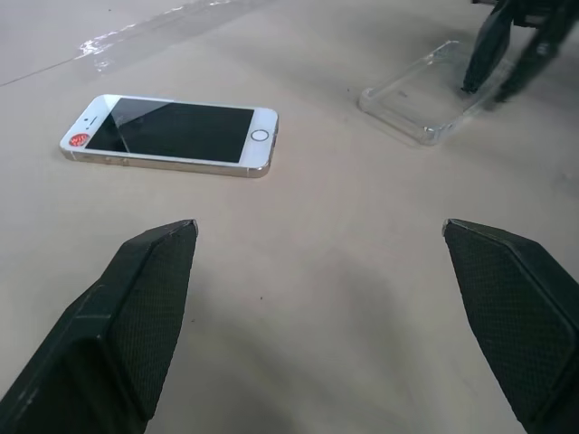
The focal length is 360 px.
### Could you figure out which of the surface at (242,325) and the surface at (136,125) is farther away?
The surface at (136,125).

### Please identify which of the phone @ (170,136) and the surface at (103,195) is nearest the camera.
The surface at (103,195).

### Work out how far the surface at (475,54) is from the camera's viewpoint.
23.8cm.

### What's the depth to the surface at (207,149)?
19.3cm.

